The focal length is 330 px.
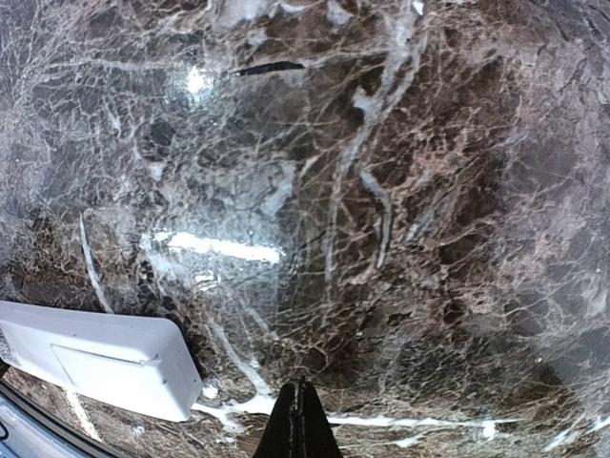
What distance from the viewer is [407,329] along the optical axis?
0.293ft

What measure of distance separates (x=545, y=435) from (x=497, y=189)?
119 millimetres

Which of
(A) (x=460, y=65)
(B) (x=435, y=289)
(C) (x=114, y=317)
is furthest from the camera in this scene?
(C) (x=114, y=317)

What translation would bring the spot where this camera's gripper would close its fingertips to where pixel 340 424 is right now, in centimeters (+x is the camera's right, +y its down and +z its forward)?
(1.7, 2.2, 1.5)

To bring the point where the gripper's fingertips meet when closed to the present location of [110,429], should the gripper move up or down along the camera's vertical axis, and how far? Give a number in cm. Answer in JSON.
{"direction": "down", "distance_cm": 7.7}

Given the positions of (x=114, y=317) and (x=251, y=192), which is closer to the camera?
(x=251, y=192)

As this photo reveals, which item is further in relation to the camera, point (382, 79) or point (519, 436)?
point (519, 436)

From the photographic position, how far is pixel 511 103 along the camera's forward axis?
63 mm

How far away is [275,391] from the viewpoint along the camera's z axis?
109 mm

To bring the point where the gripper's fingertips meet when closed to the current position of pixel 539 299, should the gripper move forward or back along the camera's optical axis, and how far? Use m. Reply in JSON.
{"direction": "back", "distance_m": 0.017}

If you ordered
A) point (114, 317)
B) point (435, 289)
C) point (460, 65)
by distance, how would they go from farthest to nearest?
point (114, 317), point (435, 289), point (460, 65)

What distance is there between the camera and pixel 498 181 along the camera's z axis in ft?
0.230

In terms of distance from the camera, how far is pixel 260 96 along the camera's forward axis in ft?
0.249

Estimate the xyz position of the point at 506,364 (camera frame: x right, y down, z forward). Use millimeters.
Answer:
(70, 44, 86)

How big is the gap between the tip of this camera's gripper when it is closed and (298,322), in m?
0.024

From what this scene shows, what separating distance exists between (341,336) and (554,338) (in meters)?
0.072

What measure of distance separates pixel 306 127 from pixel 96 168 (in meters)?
0.071

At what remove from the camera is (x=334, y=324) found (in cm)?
9.4

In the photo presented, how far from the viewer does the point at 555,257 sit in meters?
0.072

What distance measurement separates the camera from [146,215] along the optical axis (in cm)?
9.5

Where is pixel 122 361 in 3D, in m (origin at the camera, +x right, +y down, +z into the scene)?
(-0.056, 0.043, 0.090)

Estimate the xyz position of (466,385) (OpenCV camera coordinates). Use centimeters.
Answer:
(5.8, 5.3, 9.2)

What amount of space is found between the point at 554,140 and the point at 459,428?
106mm

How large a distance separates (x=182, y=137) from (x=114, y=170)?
1.12 inches

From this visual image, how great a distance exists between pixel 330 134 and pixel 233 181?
28 millimetres

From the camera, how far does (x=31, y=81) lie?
0.088 meters

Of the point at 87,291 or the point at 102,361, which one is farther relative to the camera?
the point at 87,291
